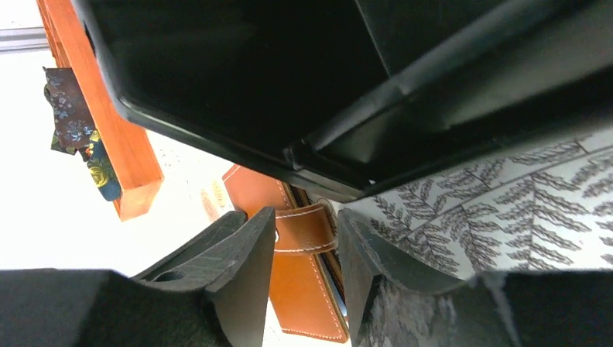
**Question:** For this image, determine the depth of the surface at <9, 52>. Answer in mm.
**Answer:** Looks like 587 millimetres.

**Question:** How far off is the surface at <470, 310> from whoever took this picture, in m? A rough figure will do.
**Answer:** Looks like 0.04 metres.

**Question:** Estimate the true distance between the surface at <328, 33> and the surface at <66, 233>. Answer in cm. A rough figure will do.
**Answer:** ~66 centimetres

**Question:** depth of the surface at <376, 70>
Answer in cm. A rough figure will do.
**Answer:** That's 10 centimetres.

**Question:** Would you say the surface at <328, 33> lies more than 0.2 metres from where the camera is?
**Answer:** nope

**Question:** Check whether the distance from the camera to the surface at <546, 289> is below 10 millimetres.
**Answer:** nope

